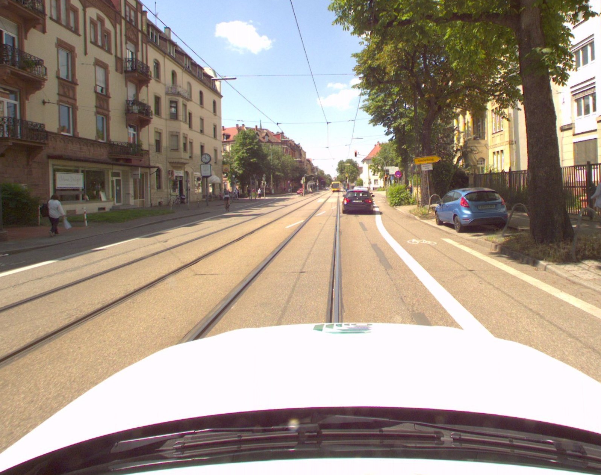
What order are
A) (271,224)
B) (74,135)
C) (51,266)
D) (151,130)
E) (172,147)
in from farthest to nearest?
(172,147) > (151,130) > (74,135) > (271,224) > (51,266)

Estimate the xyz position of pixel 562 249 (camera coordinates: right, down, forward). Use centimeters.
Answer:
(523, 24, 686)

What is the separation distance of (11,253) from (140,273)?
6.45 metres

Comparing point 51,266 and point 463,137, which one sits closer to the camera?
point 51,266

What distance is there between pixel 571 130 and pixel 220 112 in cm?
4495

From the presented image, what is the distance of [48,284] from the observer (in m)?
7.04

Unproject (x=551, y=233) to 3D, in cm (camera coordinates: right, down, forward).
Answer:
(545, -7, 743)

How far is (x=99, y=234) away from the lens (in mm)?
15543

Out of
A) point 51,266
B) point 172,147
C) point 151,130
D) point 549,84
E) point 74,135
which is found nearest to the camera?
point 549,84

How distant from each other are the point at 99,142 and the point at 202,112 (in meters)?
21.2

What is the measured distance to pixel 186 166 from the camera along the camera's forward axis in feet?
138

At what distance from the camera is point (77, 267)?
27.5 feet

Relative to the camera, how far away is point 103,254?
10064 mm

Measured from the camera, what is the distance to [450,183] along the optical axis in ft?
116

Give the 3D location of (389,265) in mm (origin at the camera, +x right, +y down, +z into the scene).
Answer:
(1728, 519, 6981)

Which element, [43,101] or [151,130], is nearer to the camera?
[43,101]

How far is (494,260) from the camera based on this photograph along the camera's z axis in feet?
24.3

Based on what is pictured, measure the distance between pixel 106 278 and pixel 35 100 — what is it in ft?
67.2

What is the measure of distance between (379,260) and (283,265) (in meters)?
1.94

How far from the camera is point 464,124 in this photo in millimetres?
35049

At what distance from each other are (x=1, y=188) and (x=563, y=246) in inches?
858

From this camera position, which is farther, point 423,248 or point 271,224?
point 271,224

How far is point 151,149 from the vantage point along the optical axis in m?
34.4
